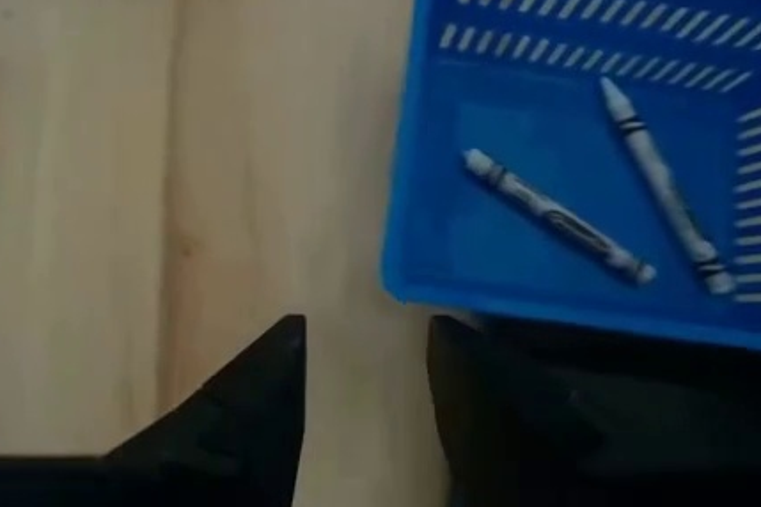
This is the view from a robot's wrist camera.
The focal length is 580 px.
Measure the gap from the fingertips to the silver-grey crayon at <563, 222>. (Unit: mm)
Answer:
~133mm
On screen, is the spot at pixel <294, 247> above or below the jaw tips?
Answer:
above
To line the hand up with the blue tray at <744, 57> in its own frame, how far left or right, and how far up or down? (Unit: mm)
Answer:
140mm right; 49mm up
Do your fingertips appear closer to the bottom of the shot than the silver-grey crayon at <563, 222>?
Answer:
yes
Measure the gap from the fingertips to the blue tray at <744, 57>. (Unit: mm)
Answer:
~190mm
